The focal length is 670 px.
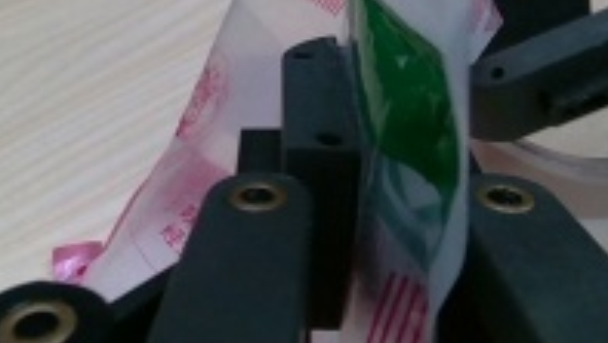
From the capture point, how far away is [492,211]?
0.075 m

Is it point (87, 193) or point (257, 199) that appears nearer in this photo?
point (257, 199)

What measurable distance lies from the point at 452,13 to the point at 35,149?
0.825 feet

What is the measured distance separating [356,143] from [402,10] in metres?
0.018

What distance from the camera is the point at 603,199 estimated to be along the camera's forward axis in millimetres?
185

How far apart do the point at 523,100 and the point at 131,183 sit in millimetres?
182

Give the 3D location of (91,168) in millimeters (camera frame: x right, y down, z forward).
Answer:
(-90, -2, 283)

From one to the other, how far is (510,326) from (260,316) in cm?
2.3

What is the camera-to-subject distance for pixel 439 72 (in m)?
0.075

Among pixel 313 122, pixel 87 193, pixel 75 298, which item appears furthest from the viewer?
pixel 87 193

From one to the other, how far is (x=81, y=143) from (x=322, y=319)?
0.748 ft

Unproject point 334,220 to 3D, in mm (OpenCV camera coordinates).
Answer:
(4, 6, 87)

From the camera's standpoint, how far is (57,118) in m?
0.300

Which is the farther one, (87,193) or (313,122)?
(87,193)

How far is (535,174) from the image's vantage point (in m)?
0.183

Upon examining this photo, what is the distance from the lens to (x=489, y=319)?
0.223 feet

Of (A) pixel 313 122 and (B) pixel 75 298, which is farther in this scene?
(A) pixel 313 122

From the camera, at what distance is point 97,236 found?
0.857ft

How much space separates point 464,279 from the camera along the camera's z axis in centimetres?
7.4

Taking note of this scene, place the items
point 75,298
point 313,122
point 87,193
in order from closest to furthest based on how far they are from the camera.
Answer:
point 75,298 < point 313,122 < point 87,193

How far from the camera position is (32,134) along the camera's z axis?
0.962 ft

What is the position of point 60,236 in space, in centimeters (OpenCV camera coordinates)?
(-9.4, 2.4, 26.1)
